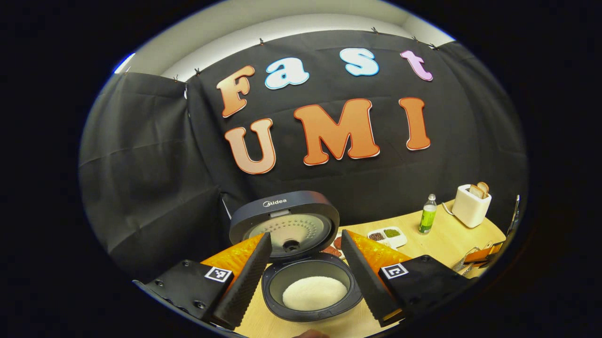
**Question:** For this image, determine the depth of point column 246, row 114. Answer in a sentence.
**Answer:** Its depth is about 75 cm.

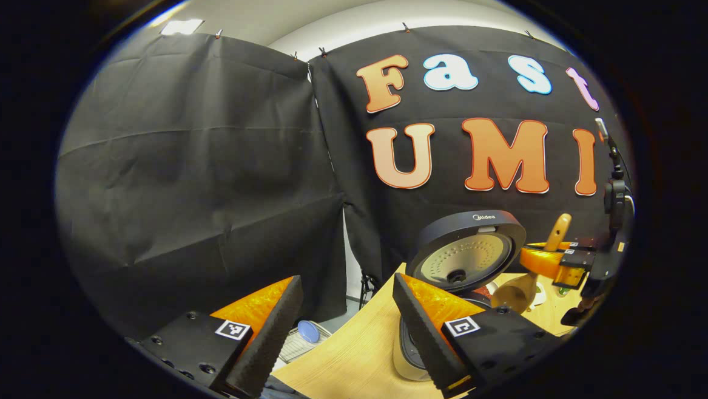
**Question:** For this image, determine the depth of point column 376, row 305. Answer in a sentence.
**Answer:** Its depth is about 55 cm.

